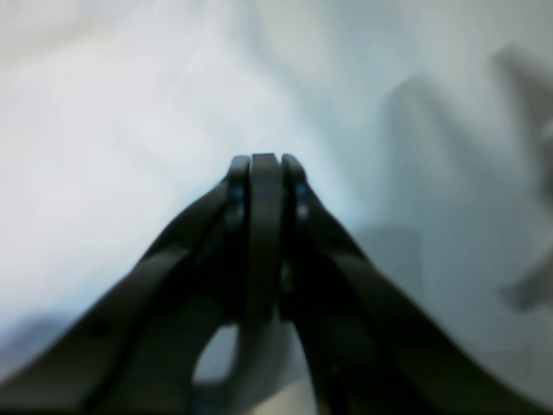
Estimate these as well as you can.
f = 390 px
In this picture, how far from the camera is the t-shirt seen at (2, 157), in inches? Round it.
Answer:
6 in
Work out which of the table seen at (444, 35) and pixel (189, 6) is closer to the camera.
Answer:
Pixel (189, 6)
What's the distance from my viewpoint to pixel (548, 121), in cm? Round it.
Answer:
21 cm
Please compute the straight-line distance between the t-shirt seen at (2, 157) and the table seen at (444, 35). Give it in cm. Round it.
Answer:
21 cm
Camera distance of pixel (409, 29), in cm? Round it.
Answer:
20 cm
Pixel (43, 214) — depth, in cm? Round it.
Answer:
15 cm
